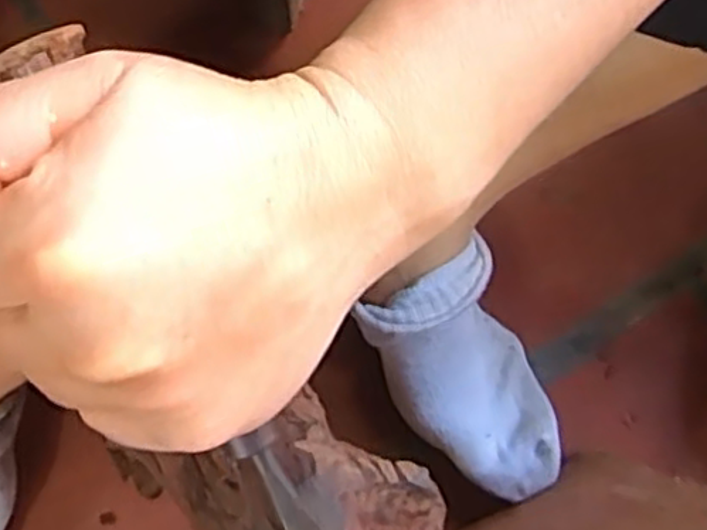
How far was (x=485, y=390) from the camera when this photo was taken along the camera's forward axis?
491 millimetres

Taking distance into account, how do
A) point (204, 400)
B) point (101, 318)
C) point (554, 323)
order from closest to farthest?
1. point (101, 318)
2. point (204, 400)
3. point (554, 323)

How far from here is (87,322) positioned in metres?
0.17

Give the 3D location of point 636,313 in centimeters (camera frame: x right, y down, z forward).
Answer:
(17.0, 2.8, 53.3)

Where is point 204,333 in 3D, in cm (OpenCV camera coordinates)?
(-3.0, 1.4, 18.1)

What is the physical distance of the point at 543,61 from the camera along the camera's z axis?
0.692 ft

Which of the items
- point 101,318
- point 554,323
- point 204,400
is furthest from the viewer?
point 554,323

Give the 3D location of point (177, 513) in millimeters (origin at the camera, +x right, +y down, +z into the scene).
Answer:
(-101, 141, 518)

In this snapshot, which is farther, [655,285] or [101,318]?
[655,285]

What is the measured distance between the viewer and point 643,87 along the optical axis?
383mm

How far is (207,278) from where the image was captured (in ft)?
0.58

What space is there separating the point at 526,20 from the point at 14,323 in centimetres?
13.3

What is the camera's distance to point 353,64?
0.666ft

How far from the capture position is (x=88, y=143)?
0.17 m

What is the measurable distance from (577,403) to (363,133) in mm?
370

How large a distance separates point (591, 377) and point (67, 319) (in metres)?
0.42

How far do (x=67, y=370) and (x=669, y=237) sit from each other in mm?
476

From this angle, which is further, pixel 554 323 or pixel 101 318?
pixel 554 323

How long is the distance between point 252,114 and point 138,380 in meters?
0.06

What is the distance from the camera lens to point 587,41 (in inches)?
8.54

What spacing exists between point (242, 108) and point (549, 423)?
0.35 meters

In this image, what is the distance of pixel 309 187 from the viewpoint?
0.633 ft
